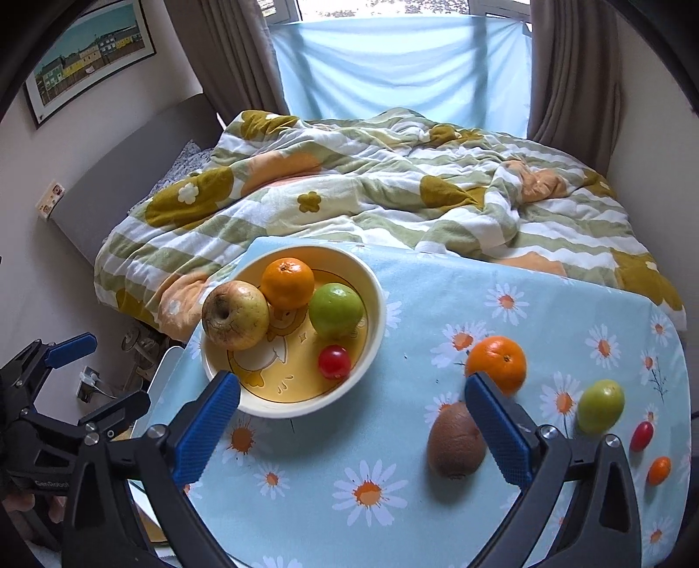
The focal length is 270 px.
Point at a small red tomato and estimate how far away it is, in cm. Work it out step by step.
Pixel: (333, 359)
Edges: (334, 344), (334, 379)
Span in the image = 379 - 344 = 35 px
Real span: about 3.1 cm
Depth = focal length * real span / span in the image = 270 * 3.1 / 35 = 23.9 cm
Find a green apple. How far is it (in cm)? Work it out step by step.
Pixel: (336, 308)
Edges: (320, 336), (348, 287)
Span in the image = sqrt((348 - 320)^2 + (336 - 287)^2) = 56 px
Real span: about 5.2 cm
Depth = focal length * real span / span in the image = 270 * 5.2 / 56 = 25.1 cm
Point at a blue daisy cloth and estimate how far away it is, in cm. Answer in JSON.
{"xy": [338, 486], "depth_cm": 19.2}
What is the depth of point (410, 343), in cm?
26.0
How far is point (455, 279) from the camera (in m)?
0.294
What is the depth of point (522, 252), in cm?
51.2
